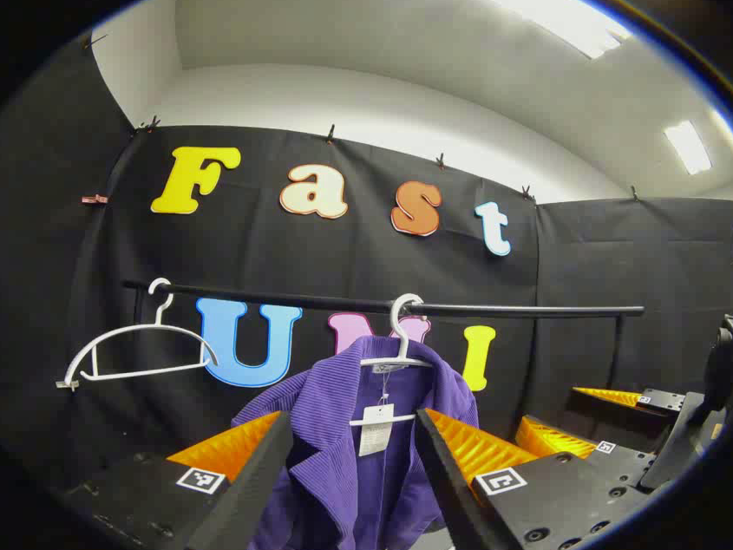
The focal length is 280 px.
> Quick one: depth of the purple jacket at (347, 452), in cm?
25.1 cm or so.
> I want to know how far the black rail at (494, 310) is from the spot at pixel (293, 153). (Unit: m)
0.970 m or so.
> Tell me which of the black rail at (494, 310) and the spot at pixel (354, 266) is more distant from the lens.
The spot at pixel (354, 266) is farther.
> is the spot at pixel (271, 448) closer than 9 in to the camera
Yes.
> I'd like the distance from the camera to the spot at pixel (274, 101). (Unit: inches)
Looks like 44.1 in.
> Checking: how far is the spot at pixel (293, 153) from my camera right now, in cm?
The depth is 95.9 cm.
